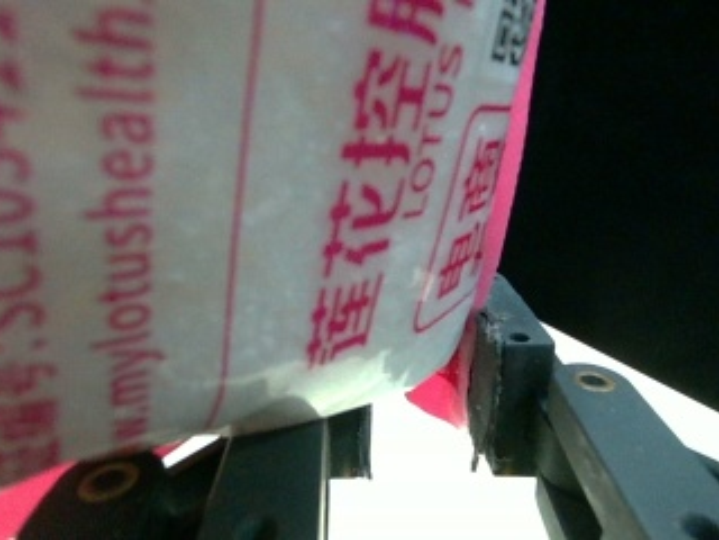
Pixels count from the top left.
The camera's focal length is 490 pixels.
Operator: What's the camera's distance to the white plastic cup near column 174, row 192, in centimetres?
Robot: 4.3 centimetres
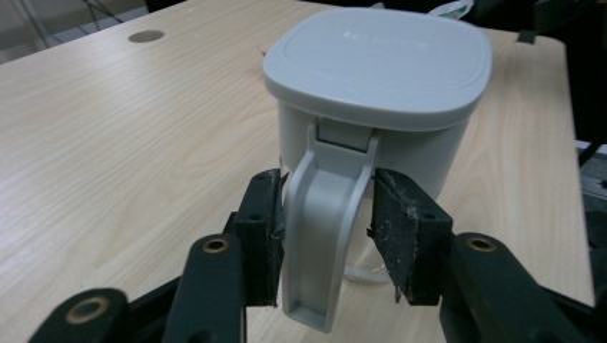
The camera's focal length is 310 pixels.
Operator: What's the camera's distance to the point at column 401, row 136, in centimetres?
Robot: 9.2 centimetres
